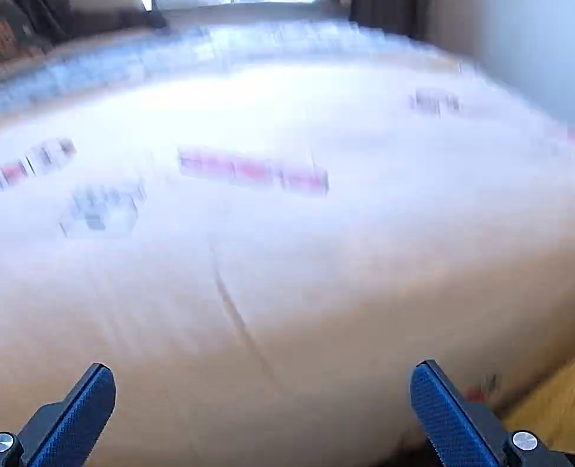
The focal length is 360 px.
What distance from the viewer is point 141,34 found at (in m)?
1.378

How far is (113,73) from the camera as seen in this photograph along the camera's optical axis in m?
0.658

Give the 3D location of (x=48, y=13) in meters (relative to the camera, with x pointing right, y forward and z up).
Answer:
(-1.047, 1.157, 1.034)

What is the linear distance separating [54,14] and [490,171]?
179.1cm

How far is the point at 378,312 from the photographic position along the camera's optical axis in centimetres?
20.3

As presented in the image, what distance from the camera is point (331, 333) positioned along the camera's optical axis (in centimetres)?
19.5

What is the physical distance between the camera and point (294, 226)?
24.8 centimetres

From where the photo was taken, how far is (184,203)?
0.268 metres

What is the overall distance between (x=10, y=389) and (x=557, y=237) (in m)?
0.413

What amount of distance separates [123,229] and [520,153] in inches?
17.35

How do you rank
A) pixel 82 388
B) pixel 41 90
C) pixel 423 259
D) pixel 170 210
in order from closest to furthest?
pixel 82 388 → pixel 423 259 → pixel 170 210 → pixel 41 90

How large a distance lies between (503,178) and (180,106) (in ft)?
1.345

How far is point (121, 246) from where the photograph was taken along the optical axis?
22.8 cm

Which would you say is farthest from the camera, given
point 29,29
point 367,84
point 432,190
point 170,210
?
point 29,29

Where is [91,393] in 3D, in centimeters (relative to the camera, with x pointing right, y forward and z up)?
(-5.5, 8.5, -4.5)

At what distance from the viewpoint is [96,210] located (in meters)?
0.261

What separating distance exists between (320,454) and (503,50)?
181.3 centimetres

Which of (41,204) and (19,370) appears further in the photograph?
(41,204)

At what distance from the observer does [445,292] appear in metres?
0.214

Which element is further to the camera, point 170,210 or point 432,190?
point 432,190

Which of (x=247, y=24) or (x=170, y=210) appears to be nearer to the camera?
(x=170, y=210)

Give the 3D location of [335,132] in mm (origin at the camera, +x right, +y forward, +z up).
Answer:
(53, 384, 110)

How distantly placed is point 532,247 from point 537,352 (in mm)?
96
